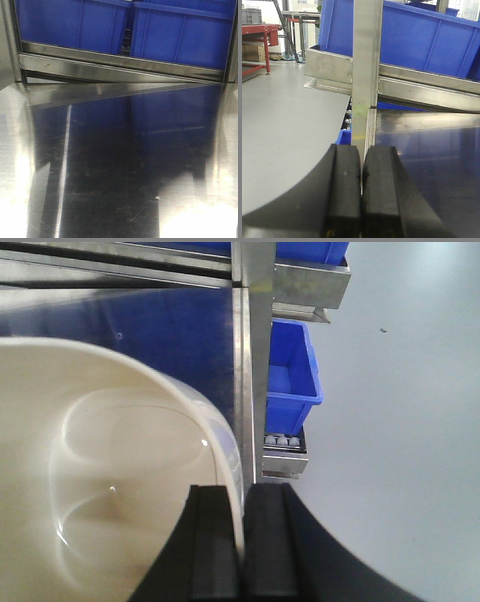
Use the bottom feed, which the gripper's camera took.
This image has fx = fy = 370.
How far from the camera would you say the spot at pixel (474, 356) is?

Approximately 1.717 m

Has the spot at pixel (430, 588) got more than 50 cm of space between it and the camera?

Yes

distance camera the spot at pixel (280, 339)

Approximately 1.280 m

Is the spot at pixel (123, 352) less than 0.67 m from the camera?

Yes

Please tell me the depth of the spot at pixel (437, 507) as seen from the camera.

Approximately 1.202 m

